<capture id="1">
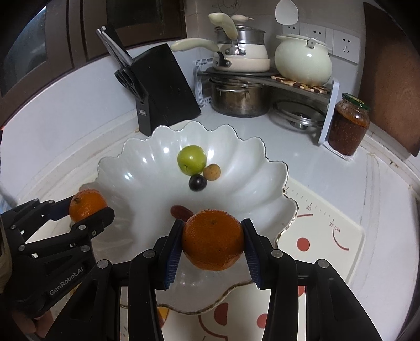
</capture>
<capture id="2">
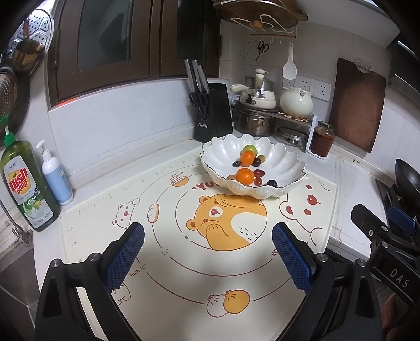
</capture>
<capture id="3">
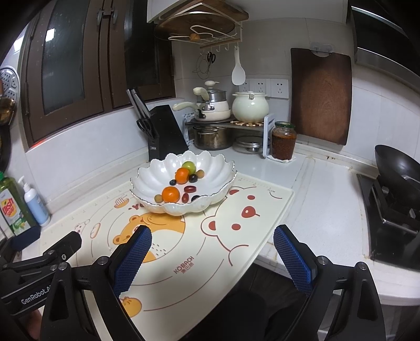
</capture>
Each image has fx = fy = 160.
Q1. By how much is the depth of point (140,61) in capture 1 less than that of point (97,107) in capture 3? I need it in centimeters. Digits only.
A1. 24.3

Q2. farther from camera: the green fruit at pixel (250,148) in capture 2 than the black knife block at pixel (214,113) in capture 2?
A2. no

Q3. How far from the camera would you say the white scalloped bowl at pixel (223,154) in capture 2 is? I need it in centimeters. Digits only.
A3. 49.4

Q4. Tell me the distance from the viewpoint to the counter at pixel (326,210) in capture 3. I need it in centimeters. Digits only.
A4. 34.5

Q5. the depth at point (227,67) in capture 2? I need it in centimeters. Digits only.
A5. 67.9

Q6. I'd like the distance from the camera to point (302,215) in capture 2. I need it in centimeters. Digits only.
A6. 32.1

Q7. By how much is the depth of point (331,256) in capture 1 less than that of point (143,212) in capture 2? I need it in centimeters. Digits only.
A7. 16.4

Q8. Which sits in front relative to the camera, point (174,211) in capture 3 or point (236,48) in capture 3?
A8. point (174,211) in capture 3

